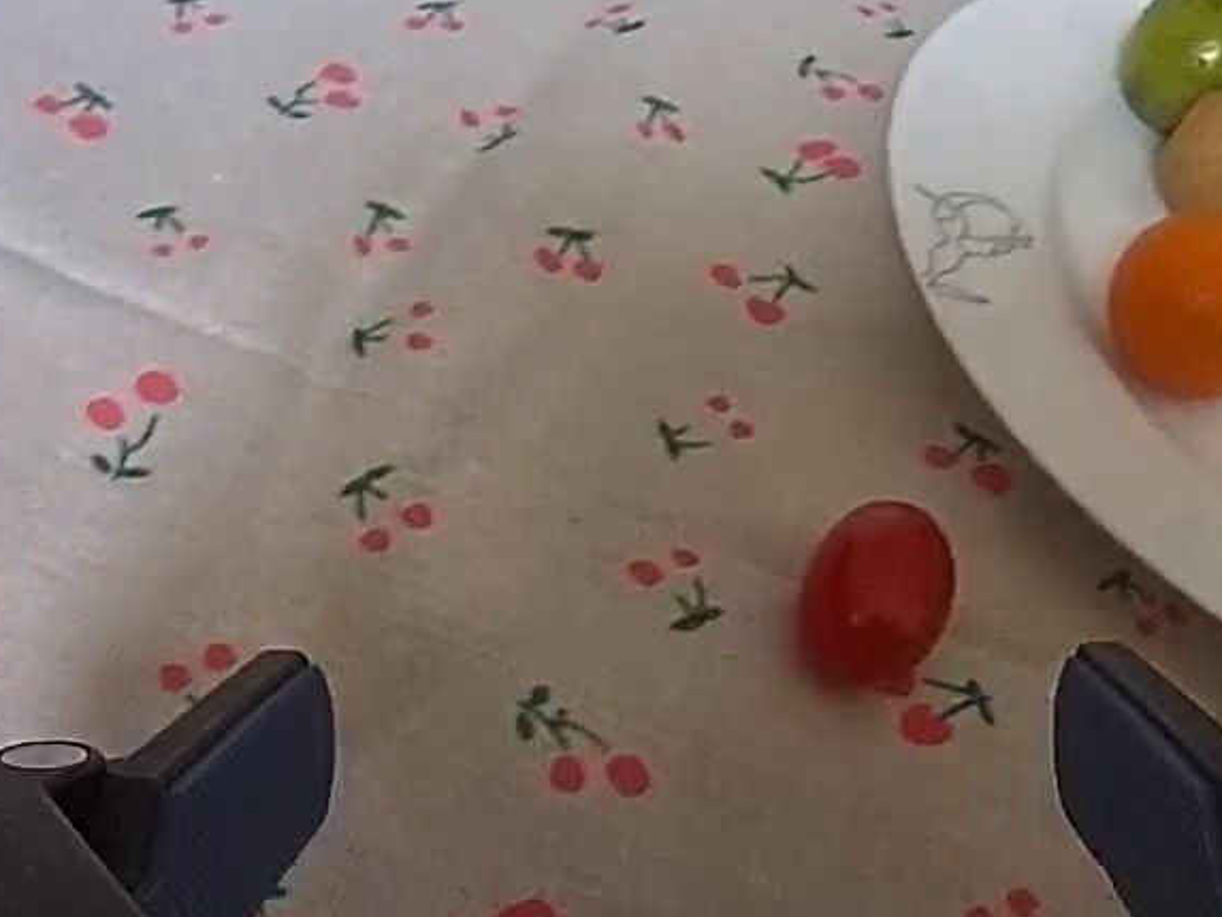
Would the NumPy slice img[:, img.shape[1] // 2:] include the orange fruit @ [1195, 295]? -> yes
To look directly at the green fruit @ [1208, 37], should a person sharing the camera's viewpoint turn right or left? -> right
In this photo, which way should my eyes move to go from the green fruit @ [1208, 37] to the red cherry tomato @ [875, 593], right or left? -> left
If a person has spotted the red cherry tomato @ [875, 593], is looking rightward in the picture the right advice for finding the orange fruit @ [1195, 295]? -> yes
